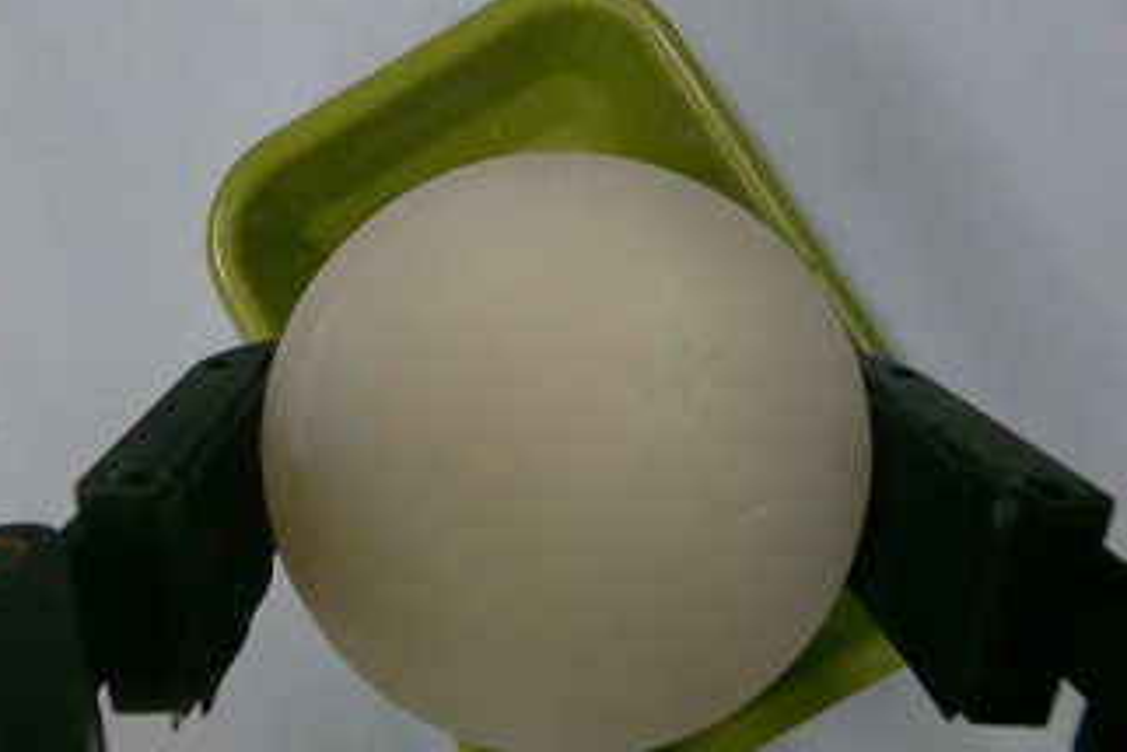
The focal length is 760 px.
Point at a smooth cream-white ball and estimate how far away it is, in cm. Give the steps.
Position in the image: (568, 421)
Edges: (264, 452), (869, 452)
Apparent size = 869 − 264 = 605 px
Real size ≈ 6.3 cm
Depth = focal length × real size / apparent size = 760 × 6.3 / 605 = 7.9 cm
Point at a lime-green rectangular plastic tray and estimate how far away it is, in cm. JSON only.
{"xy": [561, 75], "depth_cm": 14.8}
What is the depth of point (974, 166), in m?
0.157
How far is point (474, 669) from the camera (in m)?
0.077
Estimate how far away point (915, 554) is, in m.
0.076
